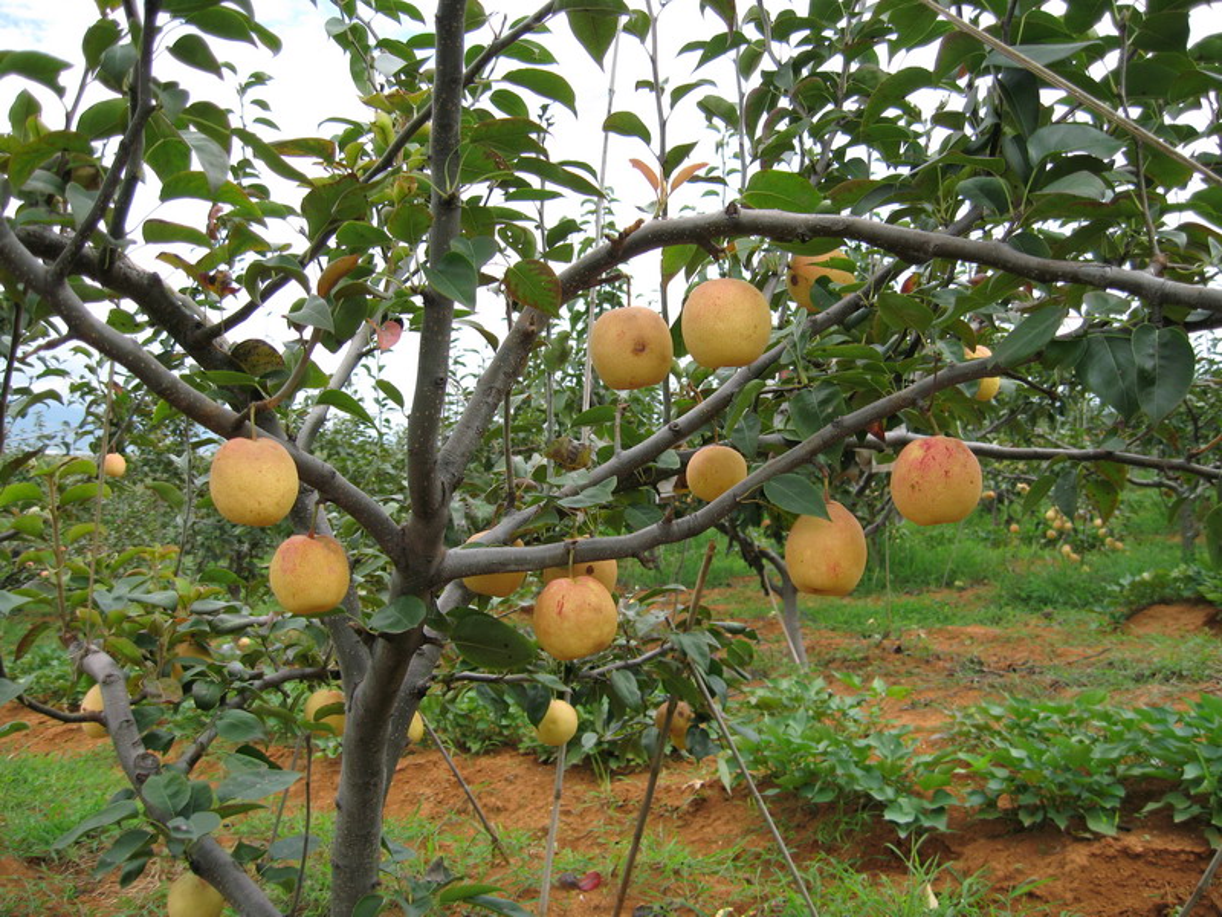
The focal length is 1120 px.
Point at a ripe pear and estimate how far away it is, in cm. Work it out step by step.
Location: (827, 552)
Endpoints: (814, 595), (839, 505)
Apparent size = √((839 − 814)² + (595 − 505)²) = 93 px
True size ≈ 8.9 cm
Distance from the camera = focal length × true size ÷ apparent size = 1120 × 8.9 ÷ 93 = 107.2 cm
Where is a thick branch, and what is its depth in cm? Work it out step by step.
Location: (715, 506)
Endpoints: (445, 580), (986, 373)
Apparent size = √((986 − 445)² + (580 − 373)²) = 579 px
True size ≈ 50.6 cm
Distance from the camera = focal length × true size ÷ apparent size = 1120 × 50.6 ÷ 579 = 97.9 cm
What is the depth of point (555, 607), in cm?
102.8
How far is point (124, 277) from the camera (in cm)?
87.8
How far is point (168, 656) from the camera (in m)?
1.417
